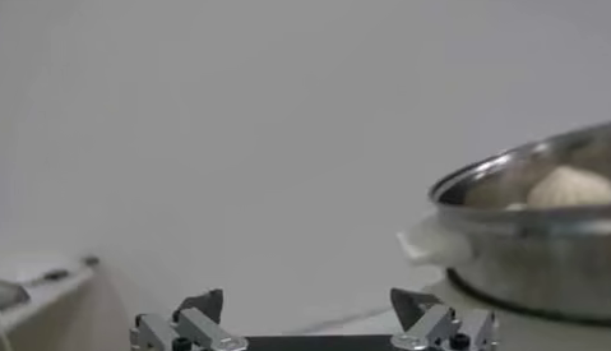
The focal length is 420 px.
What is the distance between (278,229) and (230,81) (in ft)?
0.786

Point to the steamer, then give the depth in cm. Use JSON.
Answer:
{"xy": [569, 266], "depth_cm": 24.3}

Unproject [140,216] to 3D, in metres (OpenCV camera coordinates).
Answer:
(-0.266, 0.066, 0.661)

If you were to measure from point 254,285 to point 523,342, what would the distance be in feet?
1.477

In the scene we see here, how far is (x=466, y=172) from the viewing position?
1.435 feet

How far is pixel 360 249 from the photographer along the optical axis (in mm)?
659

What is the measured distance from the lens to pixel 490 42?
62.8 cm

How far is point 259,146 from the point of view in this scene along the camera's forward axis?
0.649 metres

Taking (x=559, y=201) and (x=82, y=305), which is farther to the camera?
(x=82, y=305)

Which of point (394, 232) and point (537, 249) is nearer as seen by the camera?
point (537, 249)

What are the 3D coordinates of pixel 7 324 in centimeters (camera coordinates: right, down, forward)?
(-34.9, 17.4, 46.1)

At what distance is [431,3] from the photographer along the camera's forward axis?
2.055 feet

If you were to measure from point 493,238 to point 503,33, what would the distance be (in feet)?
1.492

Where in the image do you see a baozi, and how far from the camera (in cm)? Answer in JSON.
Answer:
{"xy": [570, 188], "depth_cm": 39.2}

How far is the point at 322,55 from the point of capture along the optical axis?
0.636 meters

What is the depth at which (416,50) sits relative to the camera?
2.073ft

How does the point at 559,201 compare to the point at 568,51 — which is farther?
the point at 568,51

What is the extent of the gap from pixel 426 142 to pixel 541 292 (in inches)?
15.83

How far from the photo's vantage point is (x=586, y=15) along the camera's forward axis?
2.041ft
